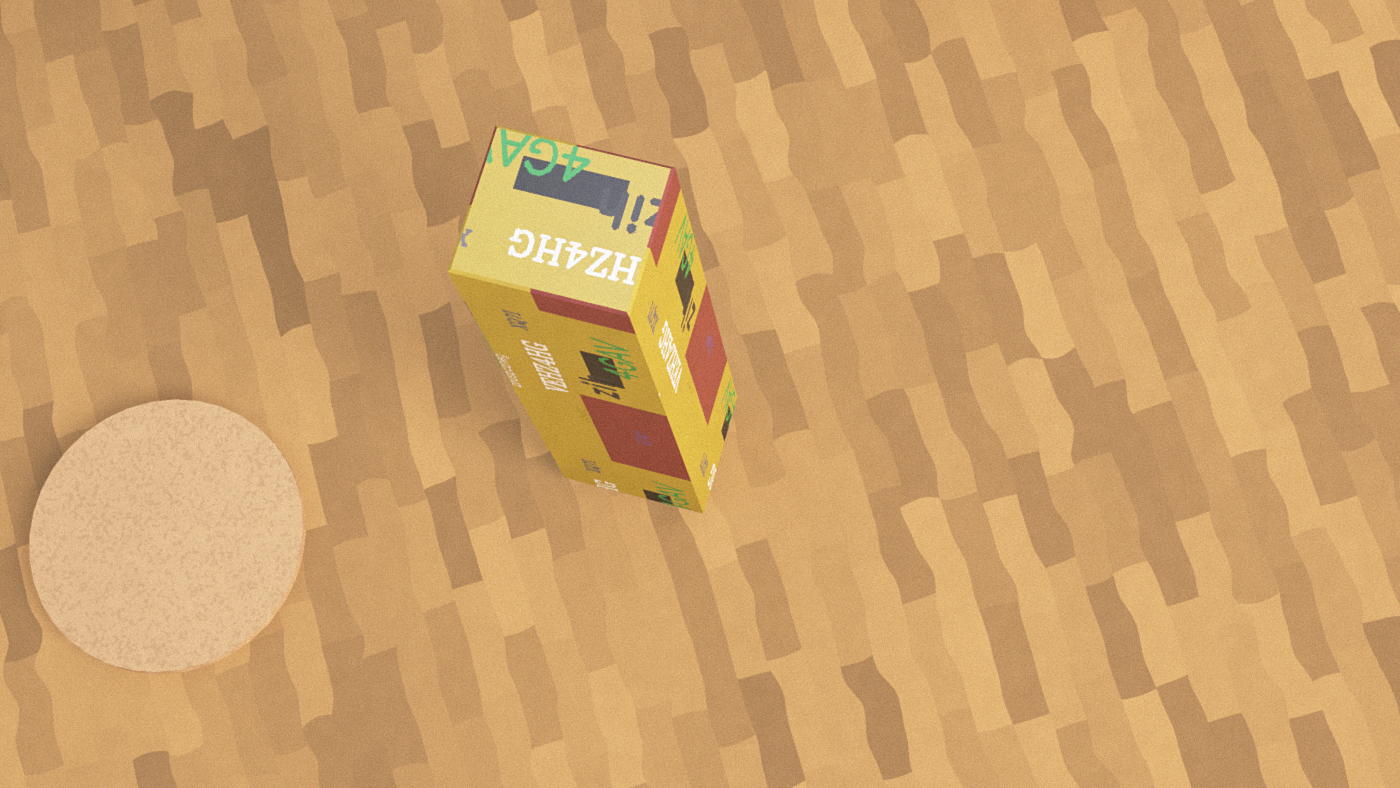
What is the distance between the spot at 225,617 and the coaster near 167,536, measured point to point?
The spot at 225,617 and the coaster near 167,536 are 1.3 inches apart.

What is the distance between the box near 599,314 and the spot at 568,173, measured point to point?
The box near 599,314 and the spot at 568,173 are 1.4 inches apart.

What is the distance between the spot at 628,466 and the spot at 229,187, measured point to point?
The spot at 628,466 and the spot at 229,187 are 7.0 inches apart.

What is the distance between the spot at 1259,107 and the spot at 181,439, measured point to point?
The spot at 1259,107 and the spot at 181,439 are 14.0 inches apart.

Checking: how far is the spot at 487,0 from my camera right now?
The estimated depth of the spot at 487,0 from the camera is 32.2 inches.

How far does the box near 599,314 lie from the point of view of this shot?
The estimated depth of the box near 599,314 from the camera is 22.9 inches.

